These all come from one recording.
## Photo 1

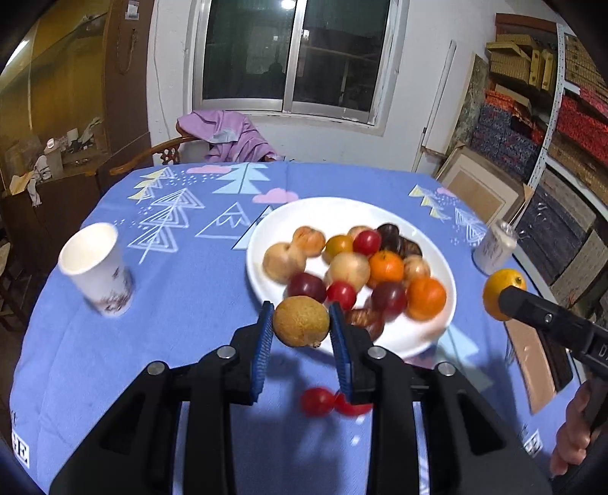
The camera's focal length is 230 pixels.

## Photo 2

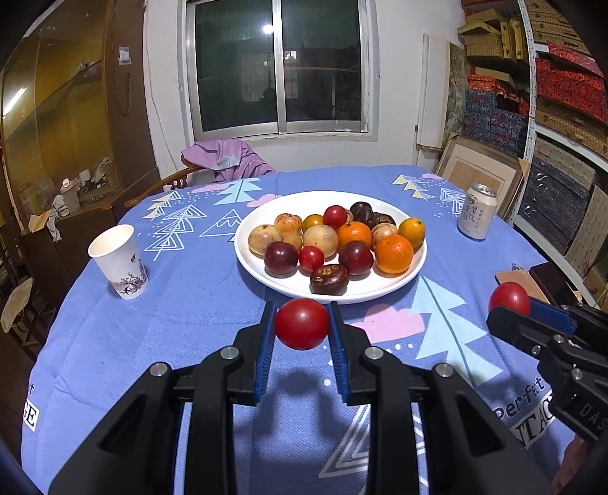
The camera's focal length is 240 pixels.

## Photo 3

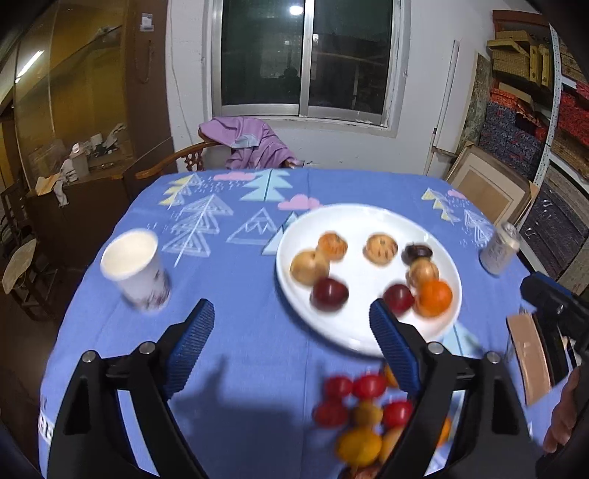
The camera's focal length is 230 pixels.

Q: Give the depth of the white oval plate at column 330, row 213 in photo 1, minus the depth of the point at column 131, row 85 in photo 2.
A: -39.9 cm
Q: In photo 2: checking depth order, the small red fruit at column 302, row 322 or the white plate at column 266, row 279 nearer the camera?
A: the small red fruit
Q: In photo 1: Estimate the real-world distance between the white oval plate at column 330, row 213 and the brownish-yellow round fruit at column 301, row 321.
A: 25.7 cm
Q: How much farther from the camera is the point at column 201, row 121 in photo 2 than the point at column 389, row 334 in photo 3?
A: 113.2 cm
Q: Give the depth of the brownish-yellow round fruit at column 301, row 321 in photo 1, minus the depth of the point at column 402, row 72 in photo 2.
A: -94.2 cm
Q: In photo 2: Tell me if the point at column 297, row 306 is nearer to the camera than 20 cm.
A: yes
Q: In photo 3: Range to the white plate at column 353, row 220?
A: 35.6 cm
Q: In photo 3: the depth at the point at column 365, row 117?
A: 122.2 cm
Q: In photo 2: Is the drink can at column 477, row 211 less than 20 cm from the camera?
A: no
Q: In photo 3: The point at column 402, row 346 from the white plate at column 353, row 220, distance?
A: 29.9 cm
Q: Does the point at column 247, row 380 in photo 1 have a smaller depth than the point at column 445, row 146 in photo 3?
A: yes
